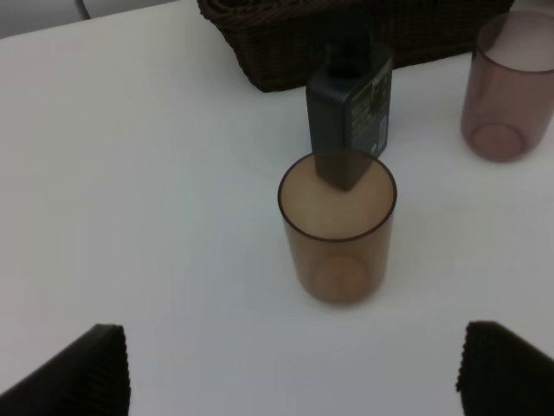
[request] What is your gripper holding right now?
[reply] Nothing
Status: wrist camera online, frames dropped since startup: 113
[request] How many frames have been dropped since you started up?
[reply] 113 frames
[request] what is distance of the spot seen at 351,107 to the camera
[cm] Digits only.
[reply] 36.0
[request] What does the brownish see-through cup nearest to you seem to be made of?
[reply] It seems to be made of tinted, translucent plastic.
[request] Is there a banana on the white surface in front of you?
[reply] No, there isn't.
